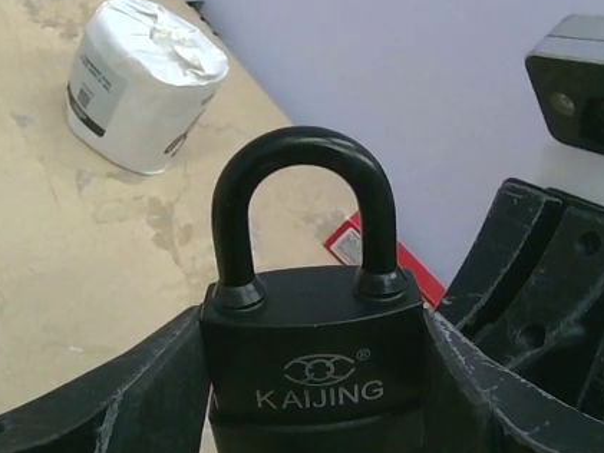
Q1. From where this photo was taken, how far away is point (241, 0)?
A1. Seen from the camera, point (241, 0) lies at a depth of 0.809 m.

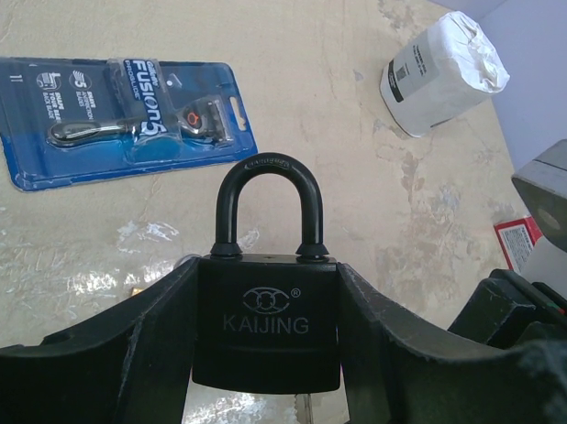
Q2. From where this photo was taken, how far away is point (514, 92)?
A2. Seen from the camera, point (514, 92) lies at a depth of 0.665 m.

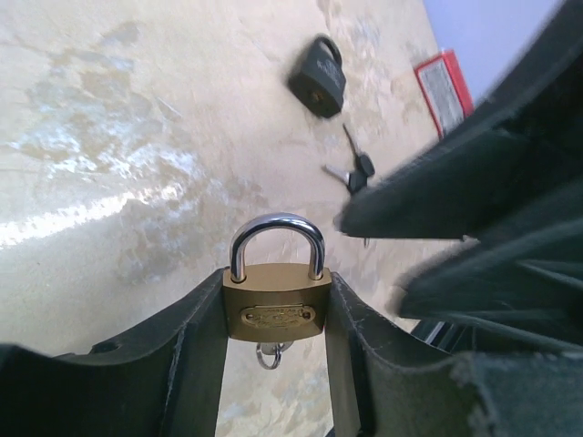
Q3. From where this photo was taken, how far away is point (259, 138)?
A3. Seen from the camera, point (259, 138) lies at a depth of 0.293 m.

